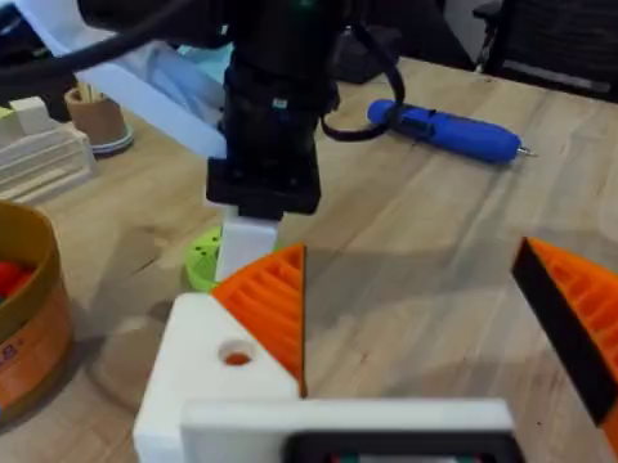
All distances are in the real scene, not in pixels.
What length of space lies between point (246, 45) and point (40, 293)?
0.607 feet

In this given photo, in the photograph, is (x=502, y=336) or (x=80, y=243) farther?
(x=80, y=243)

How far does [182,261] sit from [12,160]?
0.220 metres

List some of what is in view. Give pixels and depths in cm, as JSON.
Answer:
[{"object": "holder", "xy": [201, 264], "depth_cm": 39.8}]

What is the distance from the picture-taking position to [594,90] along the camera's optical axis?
163.6 centimetres

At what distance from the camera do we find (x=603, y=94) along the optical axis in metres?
1.623

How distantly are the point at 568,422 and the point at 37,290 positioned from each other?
35.0 cm

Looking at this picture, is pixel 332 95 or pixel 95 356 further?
pixel 95 356

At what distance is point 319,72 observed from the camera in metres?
0.233

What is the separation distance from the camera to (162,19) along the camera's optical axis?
0.598 ft

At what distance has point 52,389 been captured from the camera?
1.035 feet

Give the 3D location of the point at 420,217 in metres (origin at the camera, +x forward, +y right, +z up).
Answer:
(0.505, 0.119, 0.014)

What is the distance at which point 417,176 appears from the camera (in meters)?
0.575

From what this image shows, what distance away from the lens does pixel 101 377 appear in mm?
325

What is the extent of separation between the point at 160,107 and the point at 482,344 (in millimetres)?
293

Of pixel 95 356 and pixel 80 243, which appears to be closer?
pixel 95 356

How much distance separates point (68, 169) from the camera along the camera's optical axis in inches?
20.32

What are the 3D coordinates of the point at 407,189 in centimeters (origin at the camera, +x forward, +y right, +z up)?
(54.9, 11.4, 4.9)
